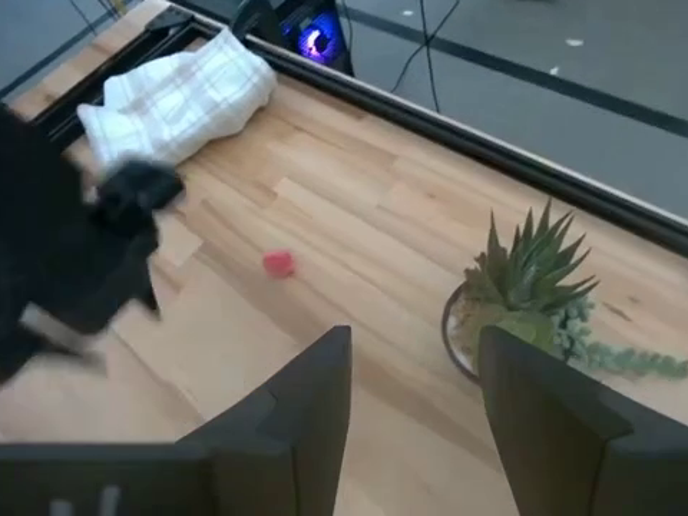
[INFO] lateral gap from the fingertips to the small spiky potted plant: 9.2 cm to the right
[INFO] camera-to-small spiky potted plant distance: 35.0 cm
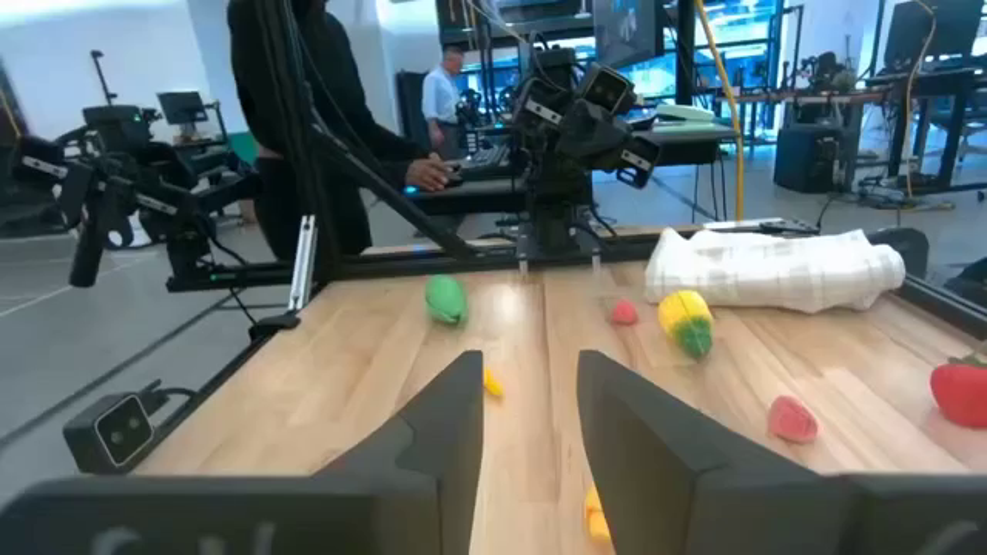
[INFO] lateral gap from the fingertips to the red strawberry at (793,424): 20.2 cm to the right
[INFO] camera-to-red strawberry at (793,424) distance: 34.7 cm
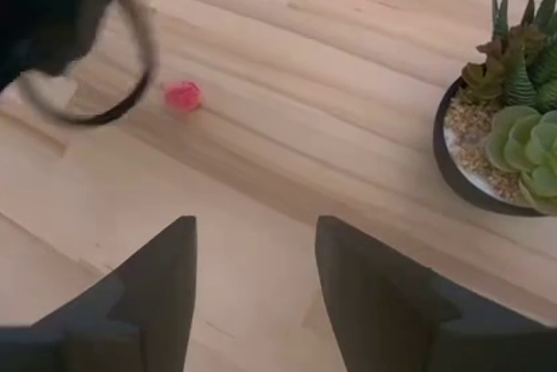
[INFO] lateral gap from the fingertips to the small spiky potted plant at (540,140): 16.6 cm to the right
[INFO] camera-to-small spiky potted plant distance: 23.9 cm
